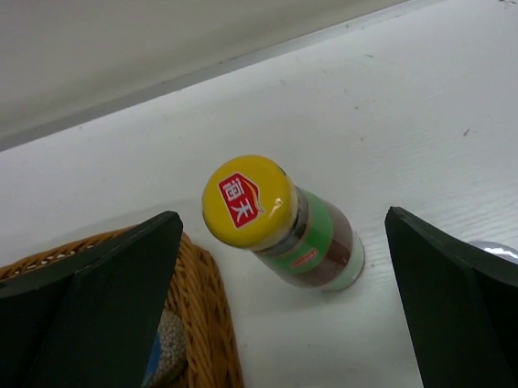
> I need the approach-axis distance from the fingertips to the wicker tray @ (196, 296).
Roughly 13 mm ahead of the tips.
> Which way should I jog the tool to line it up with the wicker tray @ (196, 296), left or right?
It's left for the wicker tray @ (196, 296).
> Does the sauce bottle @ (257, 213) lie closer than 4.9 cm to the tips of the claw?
yes
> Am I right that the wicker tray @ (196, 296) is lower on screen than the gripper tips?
Yes.
